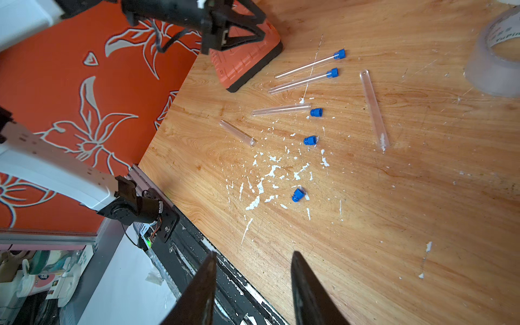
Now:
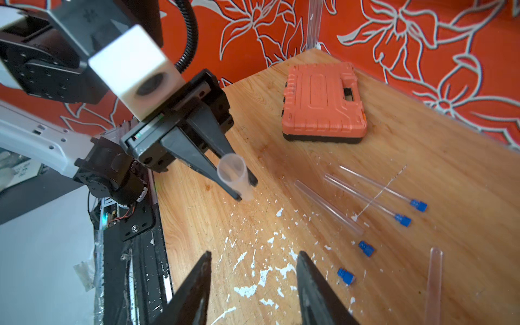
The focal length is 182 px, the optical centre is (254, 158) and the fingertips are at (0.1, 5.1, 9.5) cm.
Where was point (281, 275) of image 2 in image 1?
[271, 176]
